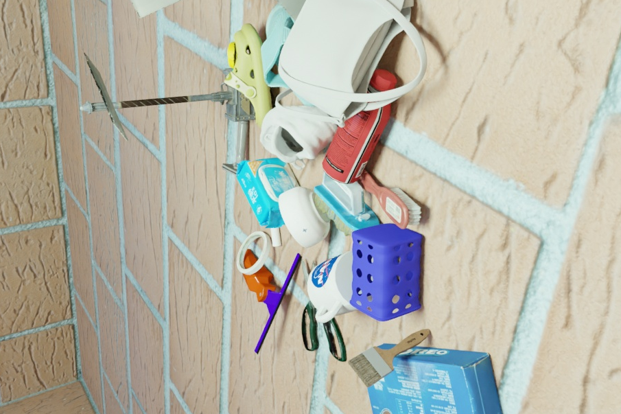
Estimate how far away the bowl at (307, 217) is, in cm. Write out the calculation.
Endpoints: (288, 189), (317, 244)
True size ≈ 10.4 cm
Size in pixels = sqrt((317 - 288)^2 + (244 - 189)^2) = 62 px
Focal length ≈ 630 px
Distance = focal length * true size / size in pixels = 630 * 10.4 / 62 = 105.7 cm
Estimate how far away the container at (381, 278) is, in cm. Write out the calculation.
Endpoints: (386, 223), (386, 321)
True size ≈ 14.2 cm
Size in pixels = 321 - 223 = 98 px
Distance = focal length * true size / size in pixels = 630 * 14.2 / 98 = 91.3 cm
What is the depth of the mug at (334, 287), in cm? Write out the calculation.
Endpoints: (352, 250), (318, 323)
True size ≈ 12.7 cm
Size in pixels = sqrt((352 - 318)^2 + (323 - 250)^2) = 81 px
Distance = focal length * true size / size in pixels = 630 * 12.7 / 81 = 98.8 cm
